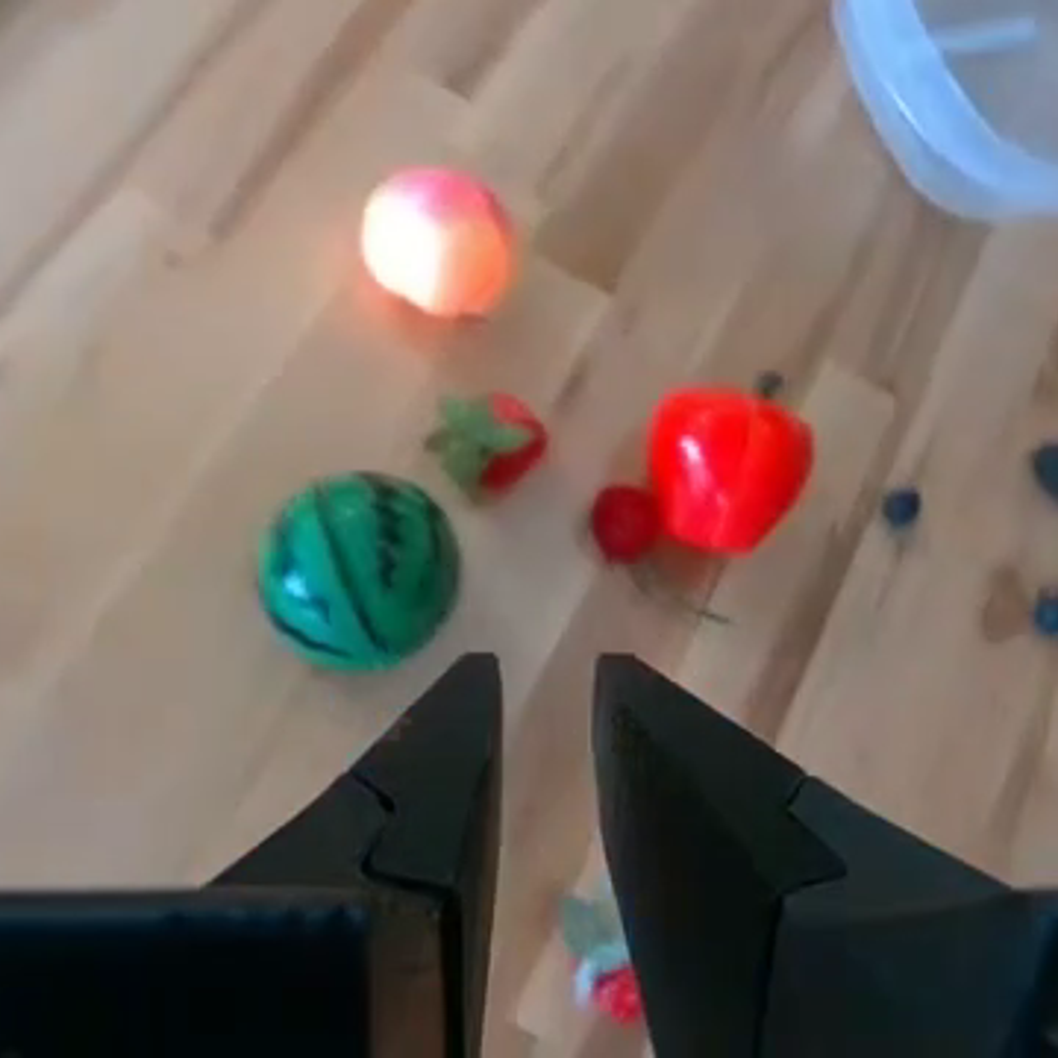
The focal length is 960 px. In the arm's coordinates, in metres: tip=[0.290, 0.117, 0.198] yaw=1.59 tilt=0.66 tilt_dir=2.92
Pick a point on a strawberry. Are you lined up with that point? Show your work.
Strawberry: at (486, 442)
Where the gripper would land if lowered straight down: (391, 782)
Offset right in the picture: about 0.026 m
Offset up in the picture: about 0.110 m
Picture right, in the arm's axes = (cos(yaw), sin(yaw)) = (cos(1.59), sin(1.59)) = (-0.019, 1.000)
Picture up, in the arm's axes = (-sin(yaw), cos(yaw)) = (-1.000, -0.019)
Move = offset right * picture right + offset up * picture up = 0.026 * (-0.019, 1.000) + 0.110 * (-1.000, -0.019) = (-0.110, 0.024) m
New position = tip + move = (0.290, 0.117) + (-0.110, 0.024) = (0.180, 0.141) m
Length of the move = sqrt((-0.110)^2 + 0.024^2) = 0.113 m
Lined up (within 0.02 m)? 0.113 >= 0.02, so no
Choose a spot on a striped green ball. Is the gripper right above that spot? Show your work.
Striped green ball: at (357, 583)
Where the gripper would land if lowered straight down: (391, 782)
Offset right in the picture: about -0.017 m
Offset up in the picture: about 0.052 m
Picture right, in the arm's axes = (cos(yaw), sin(yaw)) = (cos(1.59), sin(1.59)) = (-0.019, 1.000)
Picture up, in the arm's axes = (-sin(yaw), cos(yaw)) = (-1.000, -0.019)
Move = offset right * picture right + offset up * picture up = -0.017 * (-0.019, 1.000) + 0.052 * (-1.000, -0.019) = (-0.052, -0.018) m
New position = tip + move = (0.290, 0.117) + (-0.052, -0.018) = (0.238, 0.099) m
Length of the move = sqrt((-0.052)^2 + (-0.018)^2) = 0.055 m
Lined up (within 0.02 m)? 0.055 >= 0.02, so no
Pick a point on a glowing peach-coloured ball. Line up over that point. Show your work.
Glowing peach-coloured ball: at (433, 233)
Where the gripper would land if lowered straight down: (391, 782)
Offset right in the picture: about 0.004 m
Offset up in the picture: about 0.177 m
Picture right, in the arm's axes = (cos(yaw), sin(yaw)) = (cos(1.59), sin(1.59)) = (-0.019, 1.000)
Picture up, in the arm's axes = (-sin(yaw), cos(yaw)) = (-1.000, -0.019)
Move = offset right * picture right + offset up * picture up = 0.004 * (-0.019, 1.000) + 0.177 * (-1.000, -0.019) = (-0.177, 0.001) m
New position = tip + move = (0.290, 0.117) + (-0.177, 0.001) = (0.113, 0.118) m
Length of the move = sqrt((-0.177)^2 + 0.001^2) = 0.177 m
Lined up before moving (within 0.02 m)? 0.177 >= 0.02, so no
